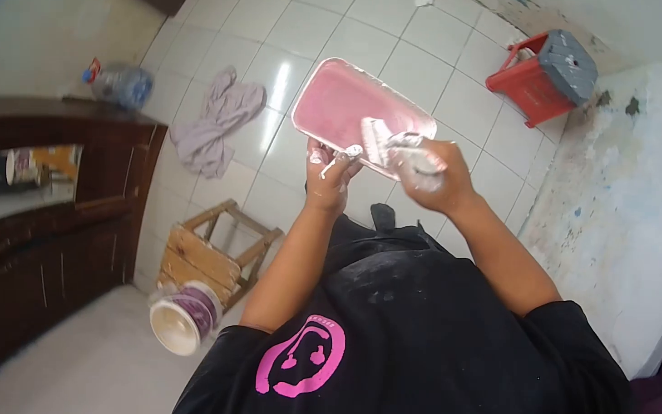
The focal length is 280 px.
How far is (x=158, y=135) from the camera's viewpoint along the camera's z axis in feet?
4.195

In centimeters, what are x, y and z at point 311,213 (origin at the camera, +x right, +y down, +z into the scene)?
(-2.6, 0.9, 37.8)

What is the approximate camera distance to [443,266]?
0.348m

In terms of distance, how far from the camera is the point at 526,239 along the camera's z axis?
1.156 meters

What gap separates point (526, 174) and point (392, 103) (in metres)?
1.210

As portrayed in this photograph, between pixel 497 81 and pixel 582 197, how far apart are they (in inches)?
26.07

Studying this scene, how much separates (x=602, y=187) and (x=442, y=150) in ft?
3.676

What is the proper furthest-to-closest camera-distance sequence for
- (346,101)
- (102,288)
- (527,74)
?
(102,288) → (527,74) → (346,101)

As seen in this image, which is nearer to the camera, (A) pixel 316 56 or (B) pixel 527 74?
(B) pixel 527 74

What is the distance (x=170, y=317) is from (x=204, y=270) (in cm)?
20.4

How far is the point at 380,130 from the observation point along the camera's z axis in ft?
1.180

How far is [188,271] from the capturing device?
852mm

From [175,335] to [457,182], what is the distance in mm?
880

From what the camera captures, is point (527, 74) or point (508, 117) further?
point (508, 117)

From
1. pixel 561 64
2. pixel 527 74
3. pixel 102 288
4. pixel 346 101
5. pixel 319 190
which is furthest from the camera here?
pixel 102 288

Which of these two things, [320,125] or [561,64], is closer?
[320,125]

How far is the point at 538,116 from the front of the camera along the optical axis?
1.008 m

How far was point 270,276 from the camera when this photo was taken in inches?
14.58

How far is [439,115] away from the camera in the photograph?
121.6 cm

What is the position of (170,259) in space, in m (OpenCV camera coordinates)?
(-0.570, 0.171, 0.858)

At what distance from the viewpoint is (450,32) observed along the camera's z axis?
44.11 inches

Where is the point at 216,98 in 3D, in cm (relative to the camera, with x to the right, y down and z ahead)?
(-58.4, -56.4, 127.1)

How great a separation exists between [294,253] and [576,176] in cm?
133.7
